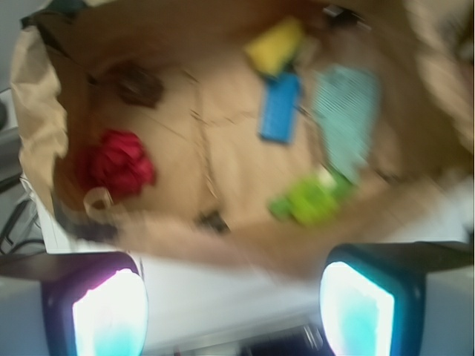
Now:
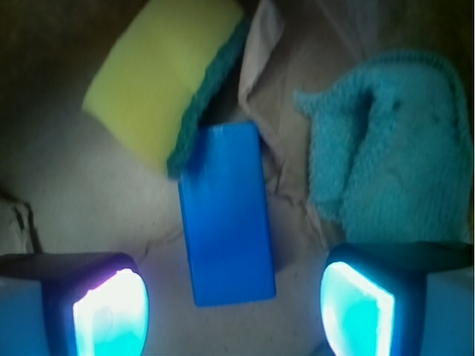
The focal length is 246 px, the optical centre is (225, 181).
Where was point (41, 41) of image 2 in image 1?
[232, 23]
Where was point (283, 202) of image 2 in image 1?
[298, 114]
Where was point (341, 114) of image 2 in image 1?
[328, 82]
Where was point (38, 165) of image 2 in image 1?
[207, 69]
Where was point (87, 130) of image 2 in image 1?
[231, 62]
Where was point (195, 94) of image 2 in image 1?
[285, 59]
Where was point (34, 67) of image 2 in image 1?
[224, 31]
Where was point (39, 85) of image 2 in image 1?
[222, 39]
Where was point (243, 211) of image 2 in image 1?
[285, 105]
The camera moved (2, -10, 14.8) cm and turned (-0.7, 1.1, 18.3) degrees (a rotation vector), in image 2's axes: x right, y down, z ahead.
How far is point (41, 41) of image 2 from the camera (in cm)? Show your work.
Match in image 1: (232, 23)
Lens distortion: too large to triangulate
Depth by eye: about 8.1 cm
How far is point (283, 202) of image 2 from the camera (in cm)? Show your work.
Match in image 1: (298, 114)
Lens distortion: small
With the camera's turn undone = (298, 114) rotated by (0.7, -1.1, -18.3) degrees = (268, 92)
Disparity in y = 92 - 202 = -110 px
Pixels from centre = 92 - 181 = -89 px
Depth = (focal length * move down - pixels from centre * move ahead) / disparity = (246 * (-10) - (-89) * 14.8) / (-110) = (-2460 - (-1317.2)) / (-110) = -1142.8 / (-110) = 10.4 cm
